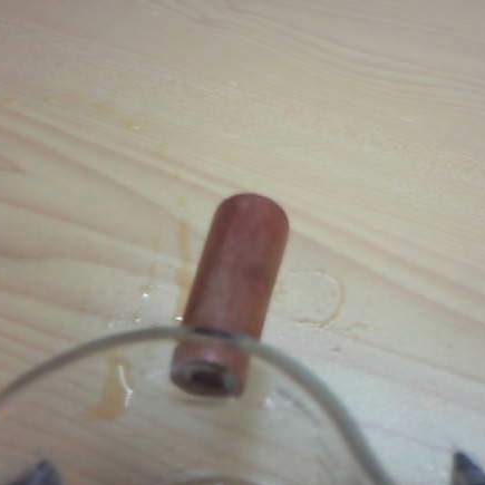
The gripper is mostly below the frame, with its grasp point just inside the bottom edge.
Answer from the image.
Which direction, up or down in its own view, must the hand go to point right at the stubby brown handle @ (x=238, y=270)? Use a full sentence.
Seen from the hand camera, aiming at the stubby brown handle @ (x=238, y=270) calls for a shift up.

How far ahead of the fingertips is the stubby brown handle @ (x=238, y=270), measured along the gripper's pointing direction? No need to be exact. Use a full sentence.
Projected onto the approach axis, the distance from the fingertips to the stubby brown handle @ (x=238, y=270) comes to 0.03 meters.

